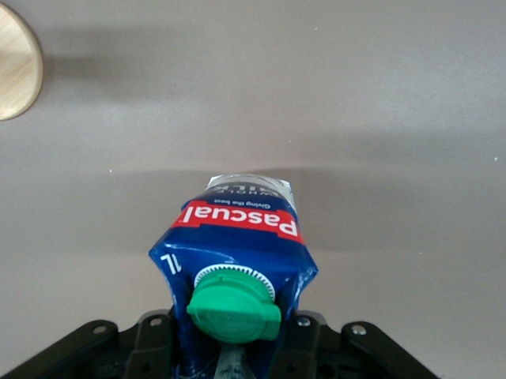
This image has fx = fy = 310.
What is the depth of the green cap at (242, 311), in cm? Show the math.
Actual size ≈ 3.3 cm
Opposite edges: (195, 288), (278, 329)
Size in the image = √((278 − 195)² + (329 − 288)²) = 93 px
Depth = focal length × actual size ÷ size in the image = 310 × 3.3 ÷ 93 = 11.0 cm
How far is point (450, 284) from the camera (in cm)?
38.4
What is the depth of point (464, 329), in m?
0.40
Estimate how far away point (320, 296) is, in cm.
38.7
